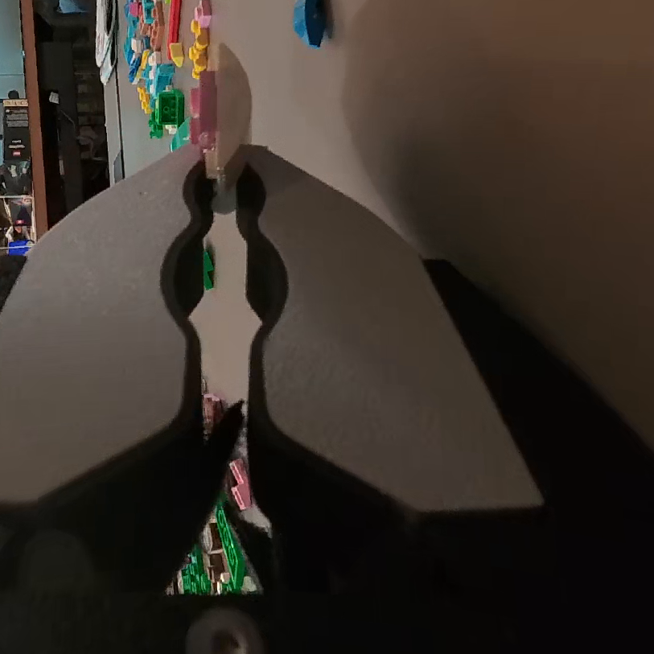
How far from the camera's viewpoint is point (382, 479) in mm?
72

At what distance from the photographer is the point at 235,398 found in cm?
25.6

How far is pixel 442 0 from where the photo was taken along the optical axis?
9.9cm

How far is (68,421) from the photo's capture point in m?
0.07

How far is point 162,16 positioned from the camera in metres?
0.31

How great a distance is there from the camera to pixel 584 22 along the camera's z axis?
0.08 m

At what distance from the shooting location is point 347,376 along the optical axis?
3.19 inches

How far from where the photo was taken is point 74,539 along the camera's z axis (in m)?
0.06
